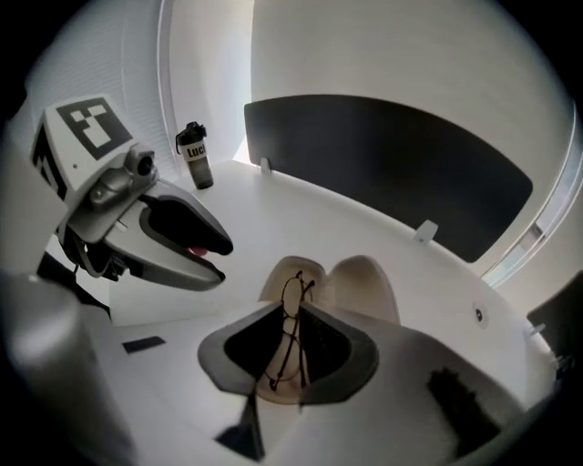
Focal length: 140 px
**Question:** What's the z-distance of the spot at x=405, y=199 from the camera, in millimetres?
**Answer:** 243

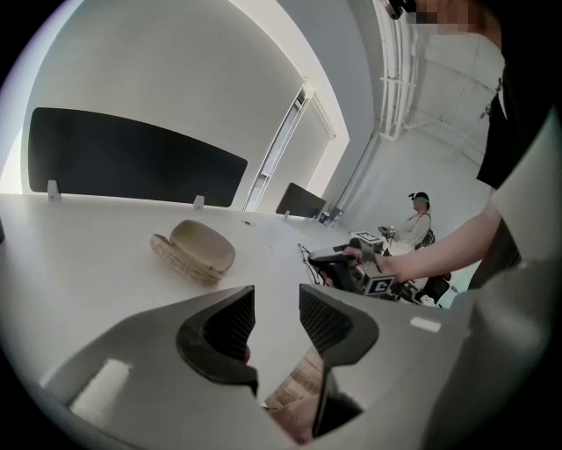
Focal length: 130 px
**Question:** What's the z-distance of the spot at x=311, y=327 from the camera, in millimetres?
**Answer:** 84

